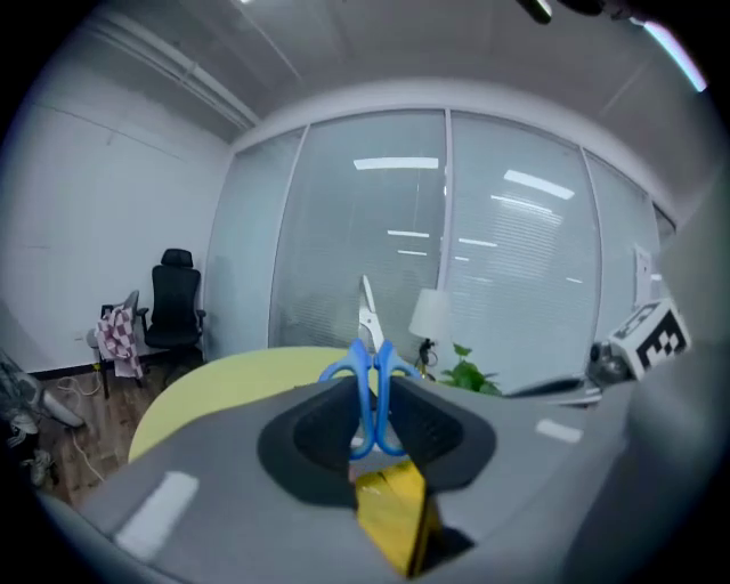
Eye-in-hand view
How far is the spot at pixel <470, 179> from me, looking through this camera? 0.792 m
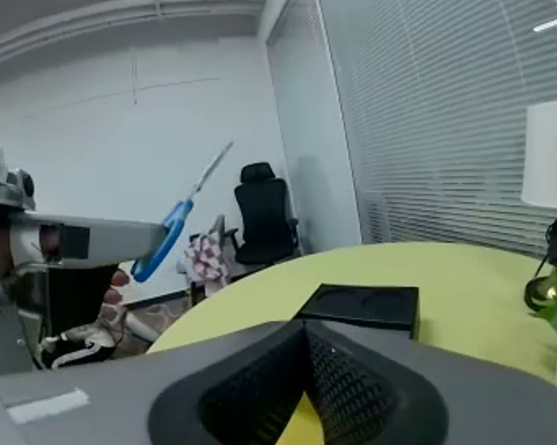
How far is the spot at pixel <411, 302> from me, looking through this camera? 0.375 m
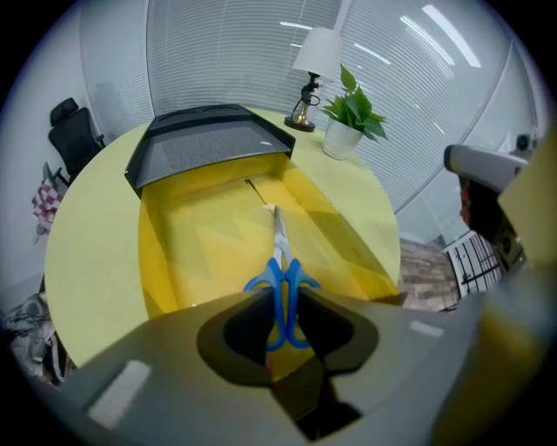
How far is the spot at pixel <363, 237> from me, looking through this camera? 0.196 m
